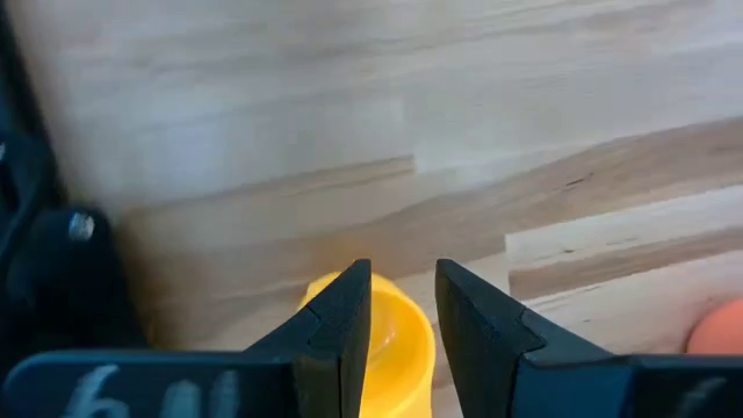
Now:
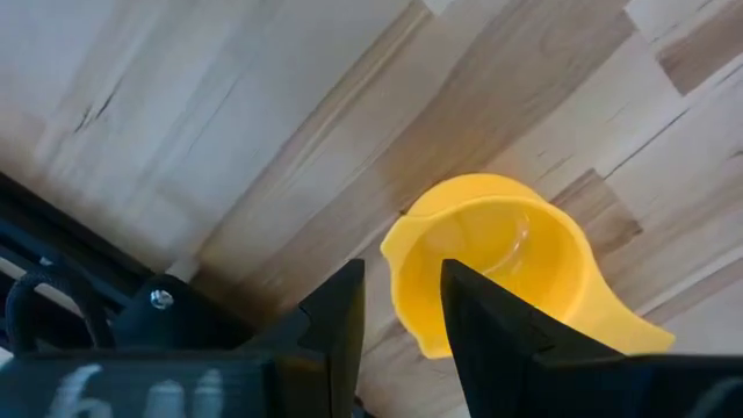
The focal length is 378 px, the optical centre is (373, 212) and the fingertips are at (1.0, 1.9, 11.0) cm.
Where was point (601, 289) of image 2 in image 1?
[427, 397]
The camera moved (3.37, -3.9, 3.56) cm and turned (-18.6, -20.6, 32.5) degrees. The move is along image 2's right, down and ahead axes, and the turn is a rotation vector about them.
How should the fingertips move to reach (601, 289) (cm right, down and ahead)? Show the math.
Match in image 1: (427, 397)
Lens distortion: small
Corrected for the turn = (427, 397) rotated by (18.6, 20.6, -32.5) degrees = (631, 184)
Shift in y = 184 - 289 = -105 px
Pixels from centre = 184 - 212 = -28 px
Depth = (focal length × move down - pixels from centre × move ahead) / shift = (378 × (-3.9) - (-28) × 3.56) / (-105) = (-1474.2 - (-99.68)) / (-105) = -1374.52 / (-105) = 13.1 cm
Right of the camera = (x - centre x) × depth / focal length = (601 - 373) × 13.1 / 378 = 7.9 cm
Down from the camera = (y - centre y) × depth / focal length = (289 - 212) × 13.1 / 378 = 2.7 cm
Offset = (right, down, depth) - fingertips = (7.9, 2.7, 13.1) - (1.0, 1.9, 11.0) = (6.9, 0.8, 2.1) cm
Would the fingertips close on that exact spot? no
